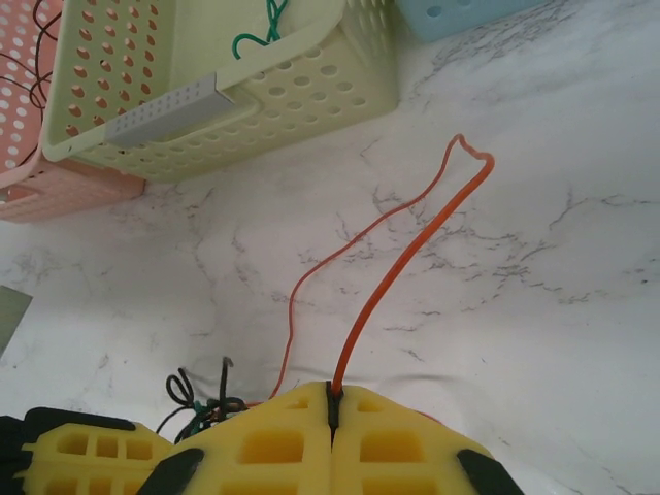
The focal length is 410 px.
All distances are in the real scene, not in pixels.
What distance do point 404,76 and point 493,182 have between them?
0.271ft

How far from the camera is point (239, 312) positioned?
253 mm

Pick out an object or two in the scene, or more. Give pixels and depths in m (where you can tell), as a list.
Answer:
- pale green basket (310, 93): 0.199 m
- short green wire (271, 26)

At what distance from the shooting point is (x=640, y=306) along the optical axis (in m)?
0.155

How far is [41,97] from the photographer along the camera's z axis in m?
0.439

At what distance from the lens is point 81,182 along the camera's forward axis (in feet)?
0.949

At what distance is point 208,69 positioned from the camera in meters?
0.311

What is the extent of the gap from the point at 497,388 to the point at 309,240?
0.406ft

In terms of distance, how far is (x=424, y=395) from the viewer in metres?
0.188

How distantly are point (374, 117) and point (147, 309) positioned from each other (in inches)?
8.23

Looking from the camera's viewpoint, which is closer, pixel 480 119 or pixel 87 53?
pixel 480 119

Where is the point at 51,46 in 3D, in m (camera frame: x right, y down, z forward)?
(-0.311, -0.228, 0.450)

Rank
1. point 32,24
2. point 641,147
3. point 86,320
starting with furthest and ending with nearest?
point 32,24, point 86,320, point 641,147

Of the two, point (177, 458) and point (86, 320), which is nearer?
point (177, 458)

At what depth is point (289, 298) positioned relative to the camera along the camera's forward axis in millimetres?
236

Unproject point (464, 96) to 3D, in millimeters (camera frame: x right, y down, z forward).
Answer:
(69, -79, 208)

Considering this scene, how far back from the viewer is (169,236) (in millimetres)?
301

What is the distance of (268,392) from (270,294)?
5.6 cm
